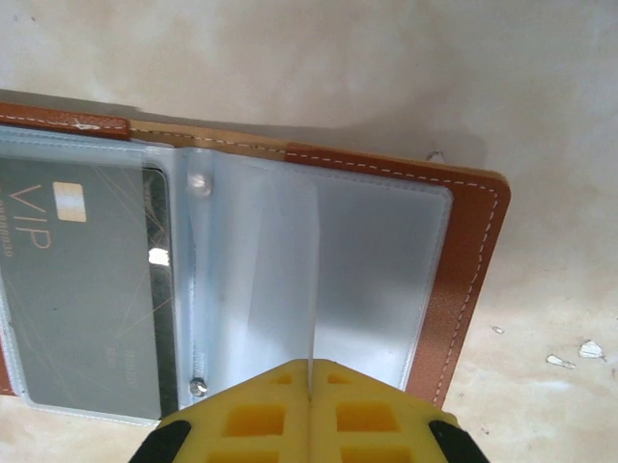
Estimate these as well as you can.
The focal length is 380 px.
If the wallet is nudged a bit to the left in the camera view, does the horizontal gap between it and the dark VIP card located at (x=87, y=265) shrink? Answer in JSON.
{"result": "yes"}

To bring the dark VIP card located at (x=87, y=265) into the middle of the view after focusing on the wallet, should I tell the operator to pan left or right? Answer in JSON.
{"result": "left"}

